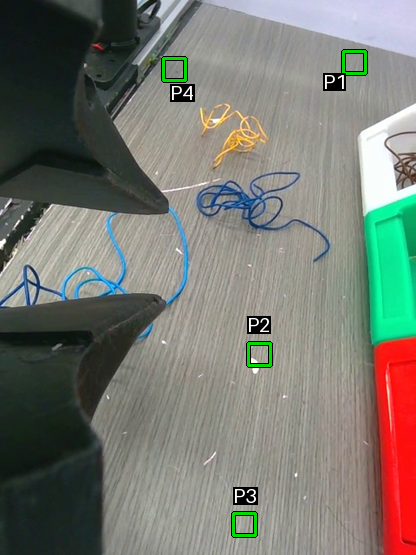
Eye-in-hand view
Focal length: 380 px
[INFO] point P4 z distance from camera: 18.2 in.
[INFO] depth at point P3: 8.1 in.
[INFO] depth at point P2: 10.3 in.
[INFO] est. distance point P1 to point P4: 11.1 in.
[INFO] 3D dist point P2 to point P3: 3.9 in.
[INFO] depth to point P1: 21.5 in.
